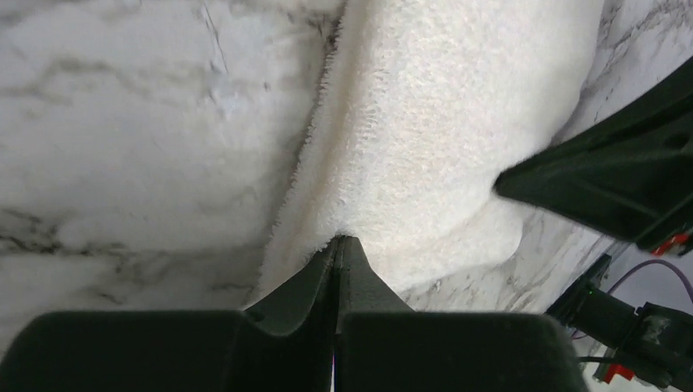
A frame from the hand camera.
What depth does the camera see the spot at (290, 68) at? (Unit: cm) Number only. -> 11.3
